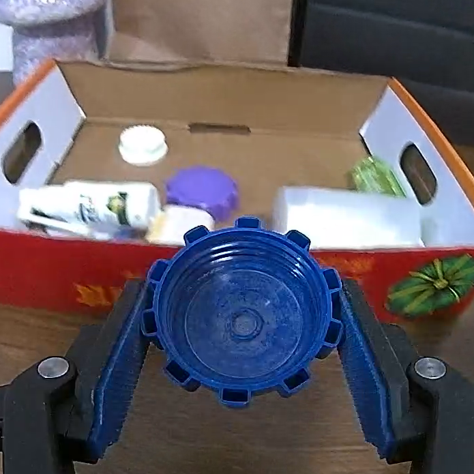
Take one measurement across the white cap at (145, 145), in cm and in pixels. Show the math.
Actual size: about 4.2 cm
Edge pixels: (118, 145), (168, 145)
Size in pixels = 168 - 118 = 50 px
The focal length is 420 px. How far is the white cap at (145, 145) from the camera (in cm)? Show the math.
Distance from the camera = focal length * actual size / size in pixels = 420 * 4.2 / 50 = 35.3 cm
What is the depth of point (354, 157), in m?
0.383
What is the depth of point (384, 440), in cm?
6.4
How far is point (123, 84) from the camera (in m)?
0.374
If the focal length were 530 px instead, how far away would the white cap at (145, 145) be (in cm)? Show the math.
Distance from the camera = focal length * actual size / size in pixels = 530 * 4.2 / 50 = 44.5 cm
